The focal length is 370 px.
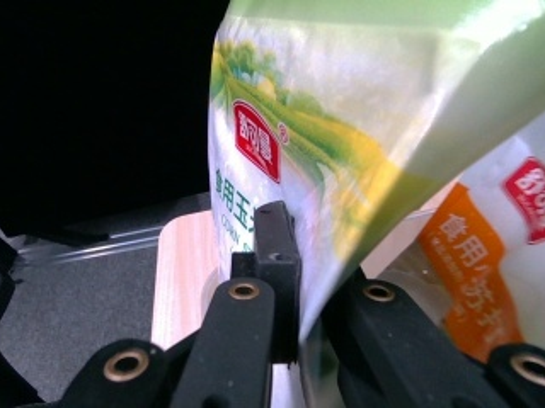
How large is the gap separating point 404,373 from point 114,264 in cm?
120.3

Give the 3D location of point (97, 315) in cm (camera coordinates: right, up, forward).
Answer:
(-49.4, -31.5, 101.7)

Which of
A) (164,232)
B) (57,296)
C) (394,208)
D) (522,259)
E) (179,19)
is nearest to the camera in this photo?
(394,208)

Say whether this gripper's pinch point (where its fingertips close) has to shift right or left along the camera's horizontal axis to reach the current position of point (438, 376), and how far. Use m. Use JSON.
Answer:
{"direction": "right", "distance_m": 0.020}

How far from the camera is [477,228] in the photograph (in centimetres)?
18.1

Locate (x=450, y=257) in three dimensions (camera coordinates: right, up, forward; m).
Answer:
(0.089, -0.027, 0.191)

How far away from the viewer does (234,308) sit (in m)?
0.065

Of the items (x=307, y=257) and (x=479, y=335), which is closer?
(x=307, y=257)

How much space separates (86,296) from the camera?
1064 millimetres

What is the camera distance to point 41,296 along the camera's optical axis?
1079mm

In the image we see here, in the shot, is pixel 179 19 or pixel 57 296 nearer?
pixel 179 19

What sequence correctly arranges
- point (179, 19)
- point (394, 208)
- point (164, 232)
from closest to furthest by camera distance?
point (394, 208)
point (164, 232)
point (179, 19)

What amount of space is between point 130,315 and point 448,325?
98.8 cm

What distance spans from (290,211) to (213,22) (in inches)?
27.88

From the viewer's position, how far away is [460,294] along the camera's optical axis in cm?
17.8

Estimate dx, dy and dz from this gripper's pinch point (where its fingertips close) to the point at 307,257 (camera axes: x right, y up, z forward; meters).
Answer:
(0.005, -0.005, -0.030)

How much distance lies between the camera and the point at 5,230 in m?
1.036

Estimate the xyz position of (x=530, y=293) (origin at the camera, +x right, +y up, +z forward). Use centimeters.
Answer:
(9.6, -3.3, 14.3)

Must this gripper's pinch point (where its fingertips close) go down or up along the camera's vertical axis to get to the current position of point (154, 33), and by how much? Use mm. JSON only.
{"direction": "up", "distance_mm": 338}

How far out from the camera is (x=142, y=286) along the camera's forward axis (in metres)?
1.065

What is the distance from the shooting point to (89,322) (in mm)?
1006

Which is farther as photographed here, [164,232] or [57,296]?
[57,296]

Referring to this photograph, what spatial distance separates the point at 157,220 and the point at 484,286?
1.132 metres

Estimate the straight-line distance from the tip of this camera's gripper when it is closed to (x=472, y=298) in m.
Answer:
0.109

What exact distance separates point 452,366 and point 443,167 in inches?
1.20

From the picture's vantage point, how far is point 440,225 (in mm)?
200

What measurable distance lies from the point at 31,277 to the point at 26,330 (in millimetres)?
187
